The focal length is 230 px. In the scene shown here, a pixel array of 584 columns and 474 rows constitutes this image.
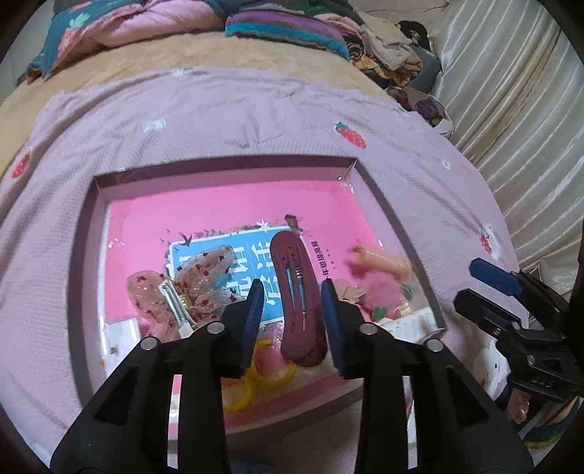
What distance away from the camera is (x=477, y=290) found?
0.253 m

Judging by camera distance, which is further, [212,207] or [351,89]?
[351,89]

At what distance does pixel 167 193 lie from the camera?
0.203 m

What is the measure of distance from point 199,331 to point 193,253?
11.7 centimetres

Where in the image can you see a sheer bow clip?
(186, 287)

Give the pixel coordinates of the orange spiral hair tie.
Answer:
[383, 261]

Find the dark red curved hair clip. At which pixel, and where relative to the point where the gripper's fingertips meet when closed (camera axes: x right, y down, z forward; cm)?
[298,291], offset (0.5, 1.0, 3.5)

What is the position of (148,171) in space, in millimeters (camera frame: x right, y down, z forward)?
(-138, -59, 179)

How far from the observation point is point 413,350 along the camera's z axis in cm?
6.5

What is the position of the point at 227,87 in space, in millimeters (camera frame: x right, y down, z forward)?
(-119, -268, 340)

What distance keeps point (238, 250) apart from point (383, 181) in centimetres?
23.4

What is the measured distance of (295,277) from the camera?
0.567 ft

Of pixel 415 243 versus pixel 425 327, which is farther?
pixel 415 243

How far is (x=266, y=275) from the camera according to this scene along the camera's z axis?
0.186m

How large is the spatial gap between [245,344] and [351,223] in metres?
0.201

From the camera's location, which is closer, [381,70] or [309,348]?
[309,348]

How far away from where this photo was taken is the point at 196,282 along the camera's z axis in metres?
0.143

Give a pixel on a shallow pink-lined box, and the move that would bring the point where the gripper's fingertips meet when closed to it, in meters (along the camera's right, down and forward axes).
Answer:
(226,166), offset (-0.065, -0.102, 0.083)

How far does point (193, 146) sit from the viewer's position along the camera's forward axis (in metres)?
0.238

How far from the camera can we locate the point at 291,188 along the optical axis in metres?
0.251

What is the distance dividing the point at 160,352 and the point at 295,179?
227 millimetres
